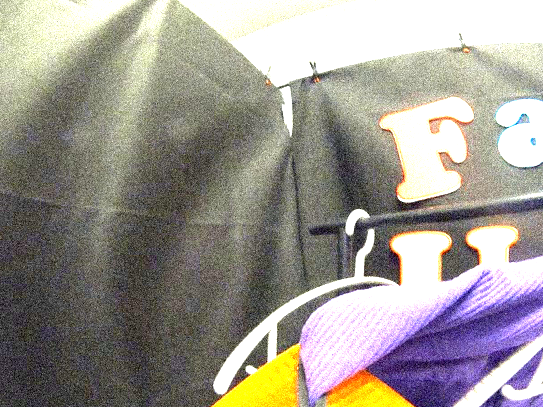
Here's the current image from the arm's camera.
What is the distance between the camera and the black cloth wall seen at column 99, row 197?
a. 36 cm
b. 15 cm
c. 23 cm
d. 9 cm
a
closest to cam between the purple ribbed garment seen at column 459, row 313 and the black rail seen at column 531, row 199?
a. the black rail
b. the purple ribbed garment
b
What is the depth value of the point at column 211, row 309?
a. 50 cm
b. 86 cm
a
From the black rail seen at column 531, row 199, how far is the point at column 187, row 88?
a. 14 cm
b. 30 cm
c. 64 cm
c
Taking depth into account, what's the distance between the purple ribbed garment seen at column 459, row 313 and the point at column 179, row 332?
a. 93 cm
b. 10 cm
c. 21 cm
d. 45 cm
d
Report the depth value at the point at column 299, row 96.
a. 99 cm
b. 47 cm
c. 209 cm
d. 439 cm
a
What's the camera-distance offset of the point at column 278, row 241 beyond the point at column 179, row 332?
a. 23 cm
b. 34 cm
b
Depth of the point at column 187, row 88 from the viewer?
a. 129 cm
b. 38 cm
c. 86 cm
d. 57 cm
d
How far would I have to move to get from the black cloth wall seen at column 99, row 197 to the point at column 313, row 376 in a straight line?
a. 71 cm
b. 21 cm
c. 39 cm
c
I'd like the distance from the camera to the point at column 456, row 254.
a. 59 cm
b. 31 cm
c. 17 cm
a
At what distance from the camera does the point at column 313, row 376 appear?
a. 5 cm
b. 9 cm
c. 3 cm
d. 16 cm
b
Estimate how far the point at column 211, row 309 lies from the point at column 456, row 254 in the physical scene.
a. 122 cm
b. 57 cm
b
